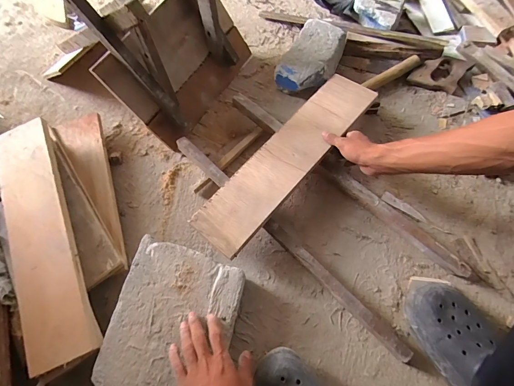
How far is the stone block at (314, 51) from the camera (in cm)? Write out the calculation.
Opposite edges: (331, 24), (289, 93)
Physical size ≈ 20.3 cm
Size in the image = sqrt((331 - 289)^2 + (93 - 24)^2) = 81 px
Focal length ≈ 310 px
Distance from the camera = focal length * physical size / size in the image = 310 * 20.3 / 81 = 77.7 cm
